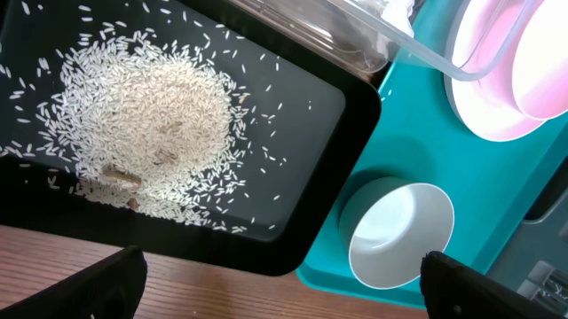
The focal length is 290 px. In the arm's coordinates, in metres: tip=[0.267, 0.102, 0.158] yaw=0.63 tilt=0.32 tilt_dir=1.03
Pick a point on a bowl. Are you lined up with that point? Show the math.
Bowl: at (397, 213)
Where the gripper would land: (226, 138)
Offset right in the image ≈ 0.185 m
Offset up in the image ≈ -0.100 m
Image right, in the arm's axes = (cos(yaw), sin(yaw)) = (cos(0.63), sin(0.63)) = (0.808, 0.589)
Image up, in the arm's axes = (-sin(yaw), cos(yaw)) = (-0.589, 0.808)
Move = offset right × image right + offset up × image up = 0.185 × (0.808, 0.589) + (-0.100) × (-0.589, 0.808) = (0.208, 0.028) m
New position = tip + move = (0.267, 0.102) + (0.208, 0.028) = (0.475, 0.130) m
Length of the move = √(0.208² + 0.028²) = 0.210 m
Lined up (within 0.02 m)? 0.210 ≥ 0.02, so no
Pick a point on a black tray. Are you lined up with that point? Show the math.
Black tray: at (322, 136)
Where the gripper would land: (226, 138)
Offset right in the image ≈ 0.089 m
Offset up in the image ≈ -0.004 m
Image right, in the arm's axes = (cos(yaw), sin(yaw)) = (cos(0.63), sin(0.63)) = (0.808, 0.589)
Image up, in the arm's axes = (-sin(yaw), cos(yaw)) = (-0.589, 0.808)
Move = offset right × image right + offset up × image up = 0.089 × (0.808, 0.589) + (-0.004) × (-0.589, 0.808) = (0.074, 0.049) m
New position = tip + move = (0.267, 0.102) + (0.074, 0.049) = (0.341, 0.151) m
Length of the move = √(0.074² + 0.049²) = 0.089 m
Lined up (within 0.02 m)? 0.089 ≥ 0.02, so no
